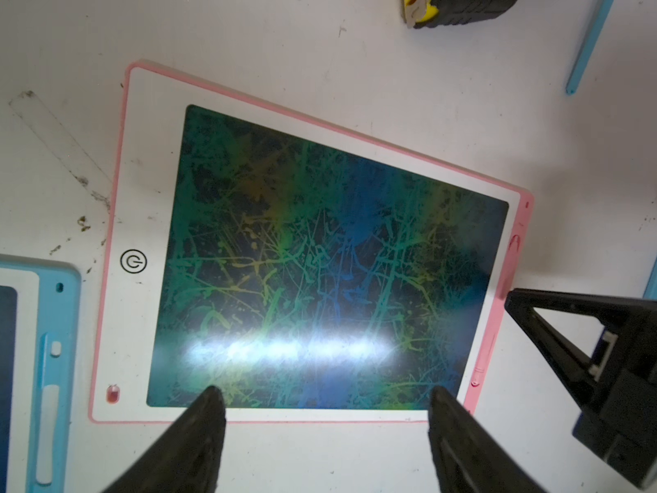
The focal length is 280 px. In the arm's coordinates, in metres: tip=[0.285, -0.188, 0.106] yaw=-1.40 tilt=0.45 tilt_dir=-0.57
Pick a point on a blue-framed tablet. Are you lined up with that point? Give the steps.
Blue-framed tablet: pixel (6, 305)
Where the gripper would land: (282, 306)
Offset right in the picture ≈ -0.140 m
Offset up in the picture ≈ 0.015 m
Picture right, in the arm's axes = (cos(yaw), sin(yaw)) = (cos(-1.40), sin(-1.40)) = (0.170, -0.985)
Picture up, in the arm's axes = (-sin(yaw), cos(yaw)) = (0.985, 0.170)
Move = offset right * picture right + offset up * picture up = -0.140 * (0.170, -0.985) + 0.015 * (0.985, 0.170) = (-0.009, 0.140) m
Target = tip + move = (0.285, -0.188) + (-0.009, 0.140) = (0.276, -0.048) m
Length of the move = sqrt((-0.009)^2 + 0.140^2) = 0.140 m
Lined up (within 0.02 m)? 0.140 >= 0.02, so no
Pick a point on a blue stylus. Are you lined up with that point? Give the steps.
Blue stylus: pixel (595, 29)
Where the gripper would land: (282, 306)
Offset right in the picture ≈ 0.250 m
Offset up in the picture ≈ 0.189 m
Picture right, in the arm's axes = (cos(yaw), sin(yaw)) = (cos(-1.40), sin(-1.40)) = (0.170, -0.985)
Picture up, in the arm's axes = (-sin(yaw), cos(yaw)) = (0.985, 0.170)
Move = offset right * picture right + offset up * picture up = 0.250 * (0.170, -0.985) + 0.189 * (0.985, 0.170) = (0.229, -0.214) m
Target = tip + move = (0.285, -0.188) + (0.229, -0.214) = (0.514, -0.402) m
Length of the move = sqrt(0.229^2 + (-0.214)^2) = 0.313 m
Lined up (within 0.02 m)? 0.313 >= 0.02, so no
